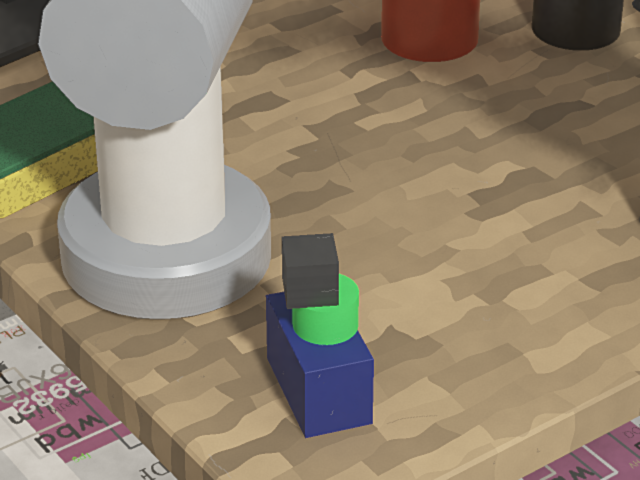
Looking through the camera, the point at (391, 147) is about 1199 mm away.
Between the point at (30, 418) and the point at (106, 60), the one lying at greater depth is the point at (30, 418).
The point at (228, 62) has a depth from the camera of 1283 mm.
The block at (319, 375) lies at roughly 958 mm from the camera.
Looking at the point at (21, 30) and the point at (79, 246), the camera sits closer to the point at (79, 246).
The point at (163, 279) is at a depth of 1038 mm.
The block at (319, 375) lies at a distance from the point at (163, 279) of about 124 mm.
